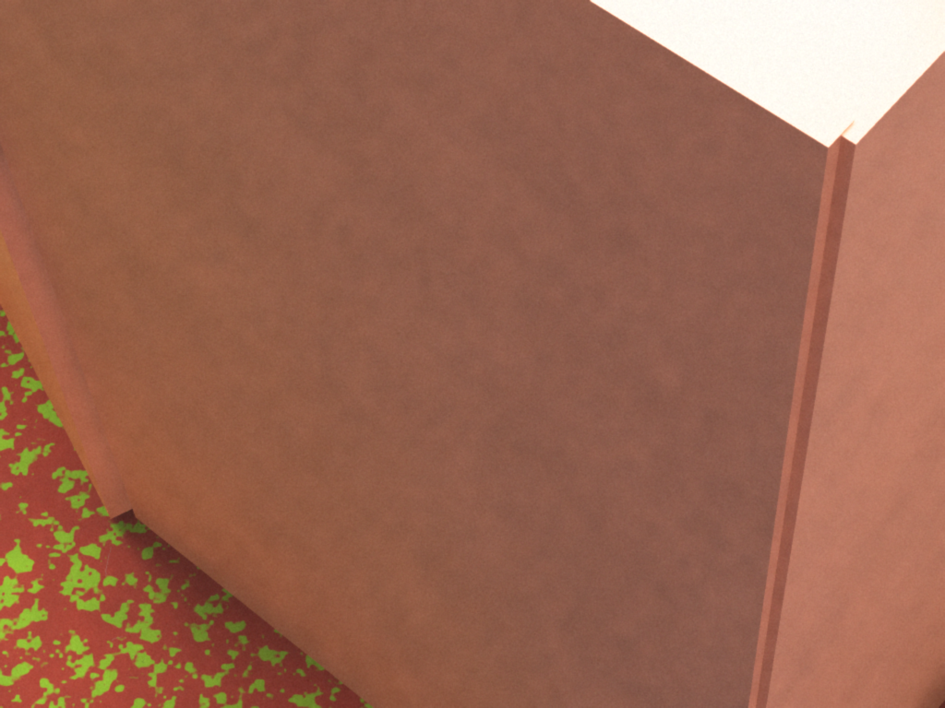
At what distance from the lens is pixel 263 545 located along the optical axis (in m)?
0.914

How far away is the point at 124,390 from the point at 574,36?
1.478 feet

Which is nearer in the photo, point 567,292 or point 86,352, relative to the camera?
point 567,292

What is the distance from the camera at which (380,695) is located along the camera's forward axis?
950 mm

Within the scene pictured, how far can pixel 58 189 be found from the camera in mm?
783

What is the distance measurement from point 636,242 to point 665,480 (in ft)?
0.329

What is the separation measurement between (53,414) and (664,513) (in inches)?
19.54

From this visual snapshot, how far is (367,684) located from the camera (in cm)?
95.2

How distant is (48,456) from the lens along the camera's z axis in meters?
1.043

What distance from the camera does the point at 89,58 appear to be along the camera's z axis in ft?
2.233

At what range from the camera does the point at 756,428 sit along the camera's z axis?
0.550 metres

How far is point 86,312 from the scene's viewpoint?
860 mm

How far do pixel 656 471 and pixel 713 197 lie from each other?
0.439 feet

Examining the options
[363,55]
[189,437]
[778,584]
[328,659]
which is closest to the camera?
[363,55]

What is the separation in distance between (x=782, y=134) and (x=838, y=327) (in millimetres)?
71

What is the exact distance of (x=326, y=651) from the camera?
960 mm

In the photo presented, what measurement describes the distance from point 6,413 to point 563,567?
1.407 feet

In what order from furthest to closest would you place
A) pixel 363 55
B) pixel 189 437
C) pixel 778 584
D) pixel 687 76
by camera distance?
pixel 189 437
pixel 778 584
pixel 363 55
pixel 687 76

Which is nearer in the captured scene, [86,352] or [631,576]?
[631,576]

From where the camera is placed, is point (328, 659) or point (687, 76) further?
point (328, 659)

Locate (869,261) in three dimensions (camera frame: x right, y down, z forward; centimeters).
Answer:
(8.6, -2.0, 50.1)

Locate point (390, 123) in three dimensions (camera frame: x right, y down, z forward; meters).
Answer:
(-0.020, -0.057, 0.572)

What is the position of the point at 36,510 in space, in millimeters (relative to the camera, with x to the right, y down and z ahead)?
(-195, 70, 1028)
